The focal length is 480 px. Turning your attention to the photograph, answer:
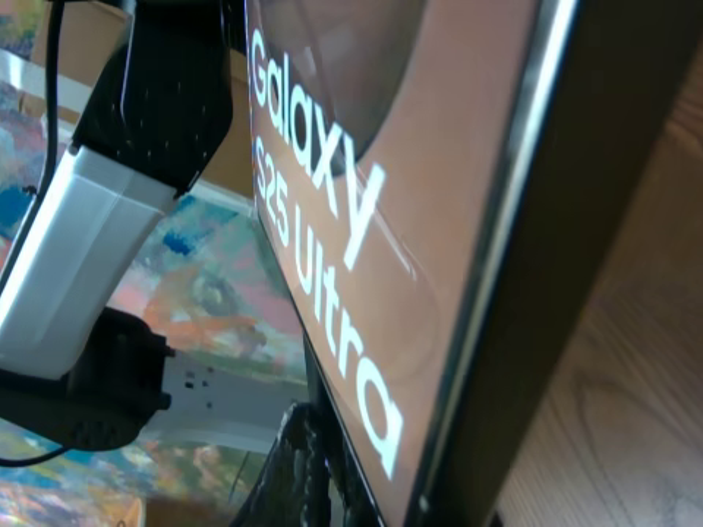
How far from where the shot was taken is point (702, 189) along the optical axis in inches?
17.32

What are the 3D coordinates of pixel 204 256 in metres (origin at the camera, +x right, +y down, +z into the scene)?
(-0.326, -0.015, 1.031)

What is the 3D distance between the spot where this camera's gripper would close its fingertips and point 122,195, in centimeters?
17.4

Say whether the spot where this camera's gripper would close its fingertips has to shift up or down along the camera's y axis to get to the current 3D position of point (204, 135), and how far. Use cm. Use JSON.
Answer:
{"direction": "up", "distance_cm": 9.2}

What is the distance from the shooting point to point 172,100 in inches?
7.73

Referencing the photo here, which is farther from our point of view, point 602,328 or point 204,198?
point 204,198

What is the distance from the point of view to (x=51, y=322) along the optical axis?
0.267 m

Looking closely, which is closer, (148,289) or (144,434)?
(144,434)

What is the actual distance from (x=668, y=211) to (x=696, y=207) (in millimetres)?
21

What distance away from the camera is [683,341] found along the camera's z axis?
414 millimetres

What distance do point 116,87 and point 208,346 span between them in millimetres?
1055

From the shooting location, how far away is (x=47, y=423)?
1.012ft

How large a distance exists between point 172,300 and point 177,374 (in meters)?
0.743

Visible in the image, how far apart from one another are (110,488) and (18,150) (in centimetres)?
100.4

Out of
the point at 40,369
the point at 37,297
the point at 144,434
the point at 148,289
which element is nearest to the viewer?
the point at 37,297

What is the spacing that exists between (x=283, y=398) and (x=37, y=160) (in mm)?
699

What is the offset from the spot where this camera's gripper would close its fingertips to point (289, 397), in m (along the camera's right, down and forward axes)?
(-0.051, 0.089, 0.343)

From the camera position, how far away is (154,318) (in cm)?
108.5

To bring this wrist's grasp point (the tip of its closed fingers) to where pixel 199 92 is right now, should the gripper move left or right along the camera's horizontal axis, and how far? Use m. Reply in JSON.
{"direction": "left", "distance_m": 0.058}

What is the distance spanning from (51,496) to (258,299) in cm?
86.3

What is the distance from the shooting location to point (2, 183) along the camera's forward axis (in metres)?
0.814

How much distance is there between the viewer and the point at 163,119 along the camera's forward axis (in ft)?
0.655

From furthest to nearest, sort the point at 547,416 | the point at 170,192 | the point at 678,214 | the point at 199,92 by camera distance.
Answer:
1. the point at 547,416
2. the point at 678,214
3. the point at 170,192
4. the point at 199,92

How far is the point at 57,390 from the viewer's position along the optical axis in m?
0.305

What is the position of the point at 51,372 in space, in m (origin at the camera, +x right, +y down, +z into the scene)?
(-0.197, 0.072, 0.298)

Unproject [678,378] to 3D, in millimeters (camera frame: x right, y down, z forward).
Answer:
(268, 94, 407)

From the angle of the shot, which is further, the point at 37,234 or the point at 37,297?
the point at 37,297
